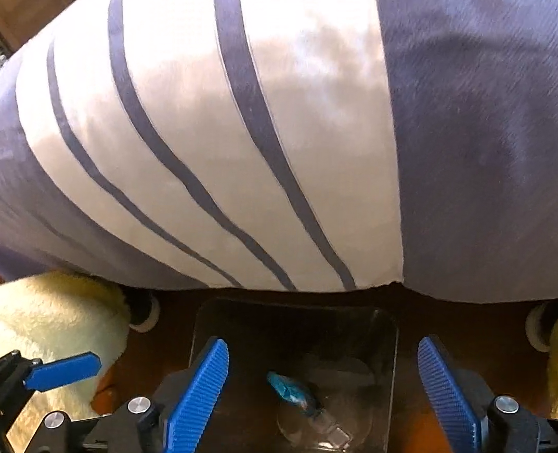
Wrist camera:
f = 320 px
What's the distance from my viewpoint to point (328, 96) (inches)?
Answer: It's about 3.7 in away.
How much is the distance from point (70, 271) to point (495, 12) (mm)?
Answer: That's roughly 514 mm.
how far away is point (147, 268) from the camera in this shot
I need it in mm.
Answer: 281 mm, roughly.
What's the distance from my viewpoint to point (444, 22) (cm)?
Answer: Estimated at 6.9 cm.
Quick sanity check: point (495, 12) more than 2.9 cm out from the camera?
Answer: Yes
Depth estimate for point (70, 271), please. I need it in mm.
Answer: The camera is 398 mm from point (70, 271).
